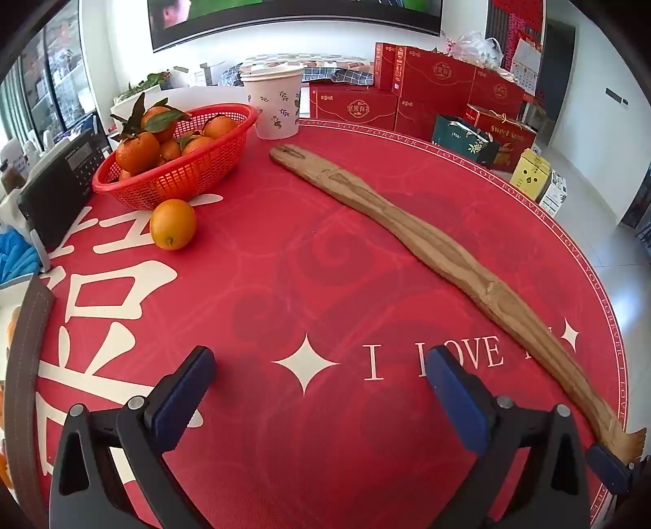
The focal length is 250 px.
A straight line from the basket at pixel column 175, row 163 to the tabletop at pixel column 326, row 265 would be 122 mm long.
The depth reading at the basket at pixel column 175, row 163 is 135 mm.
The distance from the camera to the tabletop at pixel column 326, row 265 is 146 mm.
